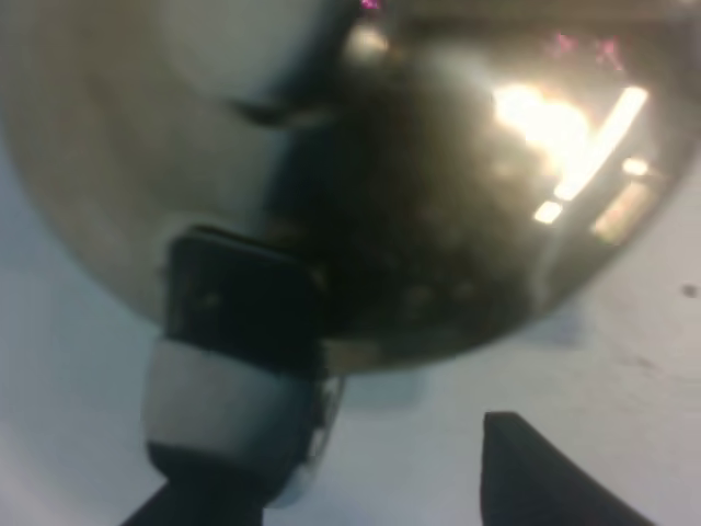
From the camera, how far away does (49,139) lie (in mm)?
195

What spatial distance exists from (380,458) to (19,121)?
147 mm

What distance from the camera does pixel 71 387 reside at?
22.0 cm

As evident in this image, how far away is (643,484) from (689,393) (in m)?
0.031

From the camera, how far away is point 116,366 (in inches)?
8.45

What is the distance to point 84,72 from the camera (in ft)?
0.614

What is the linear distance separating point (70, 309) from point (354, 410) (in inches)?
3.74

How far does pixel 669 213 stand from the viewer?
0.574 ft

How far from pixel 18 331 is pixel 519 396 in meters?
0.160

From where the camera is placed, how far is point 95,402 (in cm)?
22.0

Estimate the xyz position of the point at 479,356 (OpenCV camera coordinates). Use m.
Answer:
(0.038, 0.028, 0.193)

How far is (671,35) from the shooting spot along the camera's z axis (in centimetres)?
16.4

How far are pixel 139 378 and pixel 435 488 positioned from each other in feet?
0.326

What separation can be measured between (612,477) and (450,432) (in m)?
0.048

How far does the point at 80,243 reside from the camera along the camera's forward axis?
204 mm

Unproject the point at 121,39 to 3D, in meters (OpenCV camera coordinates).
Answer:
(-0.062, -0.060, 0.183)

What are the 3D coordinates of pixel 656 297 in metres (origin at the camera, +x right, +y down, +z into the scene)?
(0.083, 0.010, 0.181)

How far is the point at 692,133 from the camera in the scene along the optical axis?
0.553 feet
